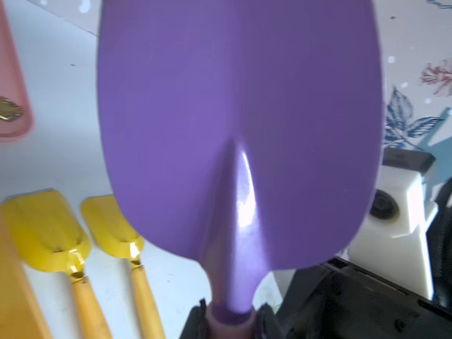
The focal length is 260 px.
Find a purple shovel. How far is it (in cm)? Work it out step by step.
Position in the image: (240, 73)
Endpoints: (101, 134), (381, 134)
Apparent size = 381 - 101 = 280 px
Actual size ≈ 6.1 cm
Distance = focal length * actual size / apparent size = 260 * 6.1 / 280 = 5.7 cm
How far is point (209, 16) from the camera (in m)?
0.049
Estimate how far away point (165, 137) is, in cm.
6.0
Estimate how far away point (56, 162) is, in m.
0.322
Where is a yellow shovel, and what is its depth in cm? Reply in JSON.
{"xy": [53, 242], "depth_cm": 25.8}
